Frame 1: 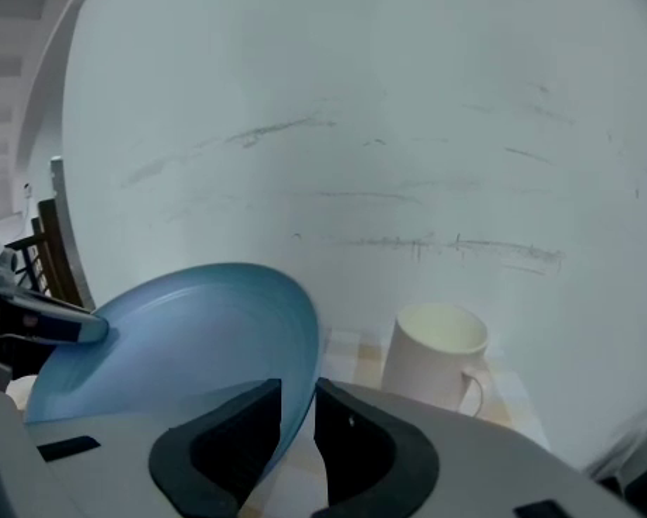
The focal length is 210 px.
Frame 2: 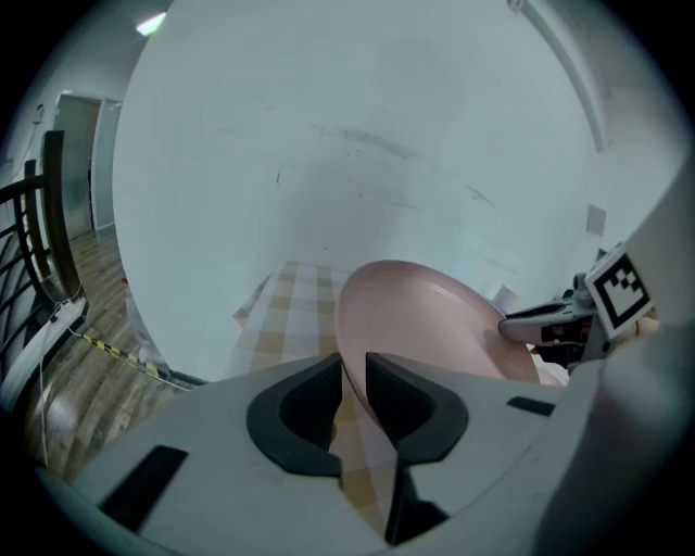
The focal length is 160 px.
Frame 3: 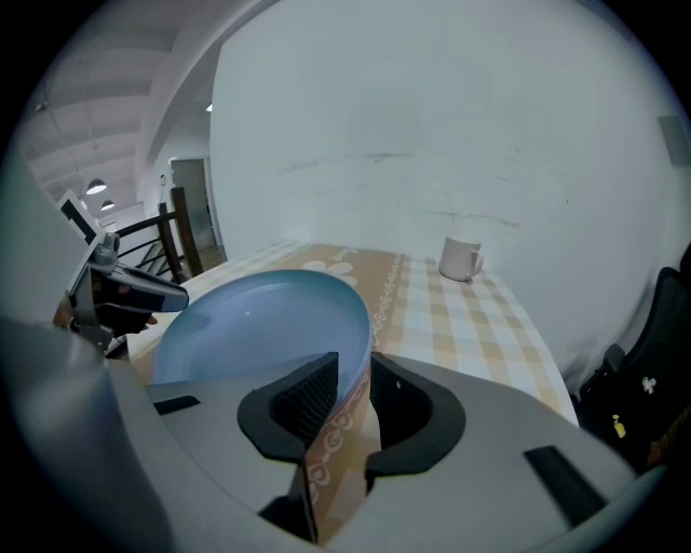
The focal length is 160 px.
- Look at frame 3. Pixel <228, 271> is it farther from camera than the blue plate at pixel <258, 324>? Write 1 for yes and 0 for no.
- 1
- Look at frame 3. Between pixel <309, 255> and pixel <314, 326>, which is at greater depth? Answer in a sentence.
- Comparing how far pixel <309, 255> and pixel <314, 326> are from the camera, the farther is pixel <309, 255>.
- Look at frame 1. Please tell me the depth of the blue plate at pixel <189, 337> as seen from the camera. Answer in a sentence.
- The blue plate at pixel <189, 337> has a depth from the camera of 15.8 cm.
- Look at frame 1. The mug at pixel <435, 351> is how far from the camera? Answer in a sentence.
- The mug at pixel <435, 351> has a depth from the camera of 13.9 cm.
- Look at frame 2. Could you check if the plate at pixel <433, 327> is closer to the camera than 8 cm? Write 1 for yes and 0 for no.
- 0
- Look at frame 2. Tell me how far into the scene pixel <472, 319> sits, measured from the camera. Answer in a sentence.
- In camera coordinates, pixel <472, 319> has a depth of 18.6 cm.
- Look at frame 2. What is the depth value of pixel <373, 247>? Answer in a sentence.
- In camera coordinates, pixel <373, 247> has a depth of 36.2 cm.
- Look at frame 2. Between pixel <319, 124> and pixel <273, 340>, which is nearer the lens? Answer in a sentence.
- Of the two, pixel <273, 340> and pixel <319, 124>, the one nearest the camera is pixel <273, 340>.
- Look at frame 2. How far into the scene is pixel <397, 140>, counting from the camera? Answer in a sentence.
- Pixel <397, 140> sits 26.4 cm from the camera.
